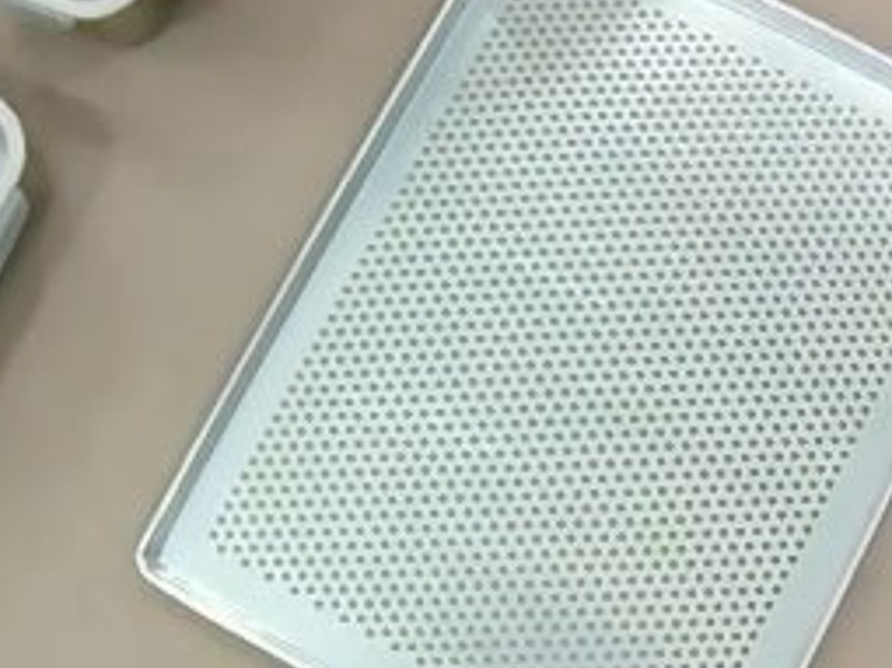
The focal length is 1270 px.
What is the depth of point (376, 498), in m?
0.610
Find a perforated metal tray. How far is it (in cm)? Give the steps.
Position in the image: (557, 442)
Edge pixels: (322, 220), (877, 518)
Apparent size = sqrt((877 - 322)**2 + (518 - 220)**2) = 630 px
Actual size ~ 30.8 cm
Depth = focal length * actual size / apparent size = 1270 * 30.8 / 630 = 62.1 cm
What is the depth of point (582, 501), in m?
0.600
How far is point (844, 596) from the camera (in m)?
0.580
